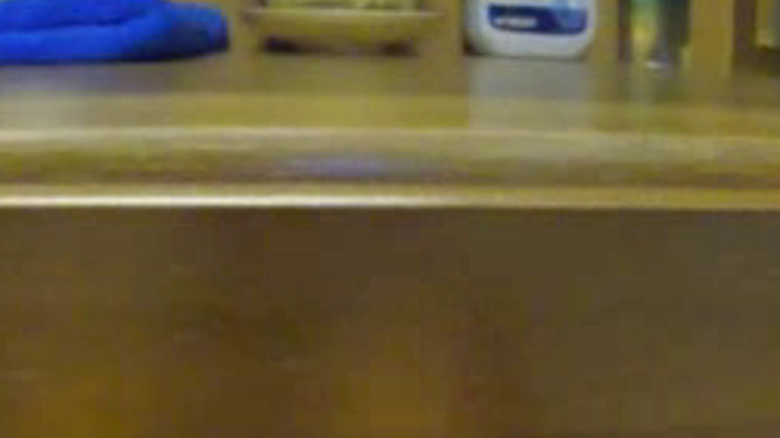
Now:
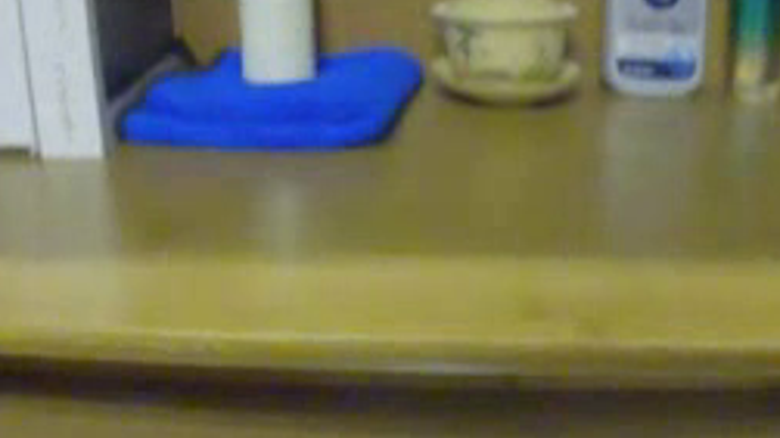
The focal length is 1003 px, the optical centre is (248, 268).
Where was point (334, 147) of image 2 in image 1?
[92, 65]
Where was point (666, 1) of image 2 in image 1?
out of view
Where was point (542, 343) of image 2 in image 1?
[532, 156]
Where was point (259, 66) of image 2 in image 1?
out of view
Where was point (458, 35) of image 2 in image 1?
out of view
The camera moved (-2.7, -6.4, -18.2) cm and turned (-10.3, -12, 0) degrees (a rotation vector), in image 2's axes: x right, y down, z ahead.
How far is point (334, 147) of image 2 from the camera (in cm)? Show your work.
Match in image 1: (92, 65)
Lens distortion: too large to triangulate
Depth by eye: about 48.5 cm
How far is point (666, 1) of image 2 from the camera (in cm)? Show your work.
Match in image 1: out of view, so can't triangulate
Depth by eye: about 52.0 cm
